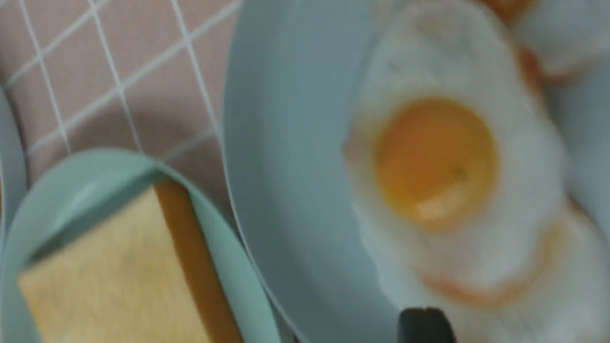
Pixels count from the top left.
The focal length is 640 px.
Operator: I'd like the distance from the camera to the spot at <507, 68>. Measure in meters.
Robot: 0.185 m from the camera.
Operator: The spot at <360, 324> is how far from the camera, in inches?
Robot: That's 8.8 in.
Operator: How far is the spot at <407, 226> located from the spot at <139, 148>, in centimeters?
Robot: It's about 14.7 cm.
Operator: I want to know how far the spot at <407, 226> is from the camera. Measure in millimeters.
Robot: The camera is 201 mm from the spot at <407, 226>.
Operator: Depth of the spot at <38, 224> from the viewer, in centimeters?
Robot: That's 32.4 cm.
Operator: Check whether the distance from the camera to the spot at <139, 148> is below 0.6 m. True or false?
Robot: true
